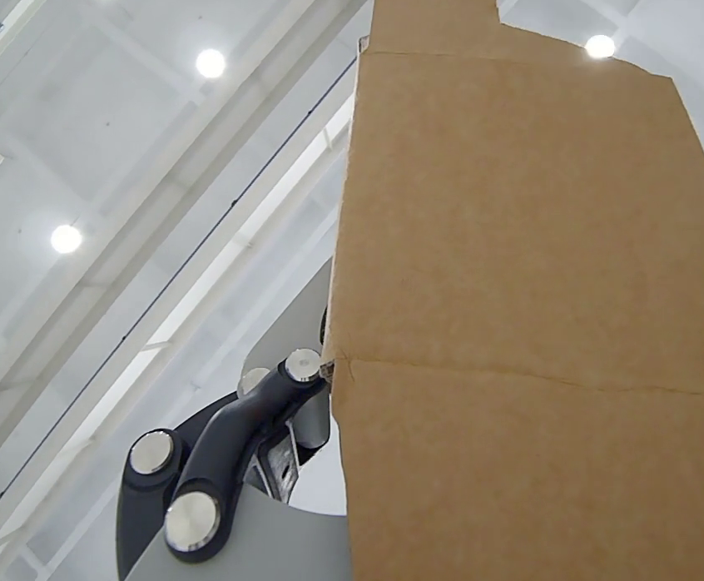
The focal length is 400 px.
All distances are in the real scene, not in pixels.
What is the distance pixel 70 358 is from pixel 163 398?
950 mm

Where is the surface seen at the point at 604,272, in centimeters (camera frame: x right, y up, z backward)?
(4.7, 0.3, -7.3)

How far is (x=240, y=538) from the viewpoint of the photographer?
61 mm

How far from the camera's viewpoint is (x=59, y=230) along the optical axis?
3.476 metres

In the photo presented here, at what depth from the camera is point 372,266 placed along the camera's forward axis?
74 mm

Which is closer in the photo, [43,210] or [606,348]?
[606,348]

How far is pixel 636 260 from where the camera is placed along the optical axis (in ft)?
0.242

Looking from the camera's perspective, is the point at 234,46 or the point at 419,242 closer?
the point at 419,242

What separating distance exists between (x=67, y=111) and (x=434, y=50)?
436.6 cm

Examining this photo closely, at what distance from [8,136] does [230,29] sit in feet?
7.241

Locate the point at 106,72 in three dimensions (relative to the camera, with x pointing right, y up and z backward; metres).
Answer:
(-2.174, 1.882, -3.247)

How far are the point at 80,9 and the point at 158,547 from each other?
15.115ft

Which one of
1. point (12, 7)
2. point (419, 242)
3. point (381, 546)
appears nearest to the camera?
point (381, 546)

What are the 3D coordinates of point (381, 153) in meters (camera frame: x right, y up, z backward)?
(0.005, 0.030, -0.085)

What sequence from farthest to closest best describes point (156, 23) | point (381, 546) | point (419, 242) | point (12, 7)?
point (156, 23) → point (12, 7) → point (419, 242) → point (381, 546)

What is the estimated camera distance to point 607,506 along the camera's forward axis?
0.187 ft

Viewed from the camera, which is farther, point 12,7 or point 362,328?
point 12,7

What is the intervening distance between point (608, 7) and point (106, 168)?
449.5 cm

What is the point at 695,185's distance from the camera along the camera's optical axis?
81mm

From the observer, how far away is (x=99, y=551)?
12.928ft

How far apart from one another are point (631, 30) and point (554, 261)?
13.613 feet

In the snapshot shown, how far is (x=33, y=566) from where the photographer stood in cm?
388.2

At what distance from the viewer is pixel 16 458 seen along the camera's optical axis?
3.858m
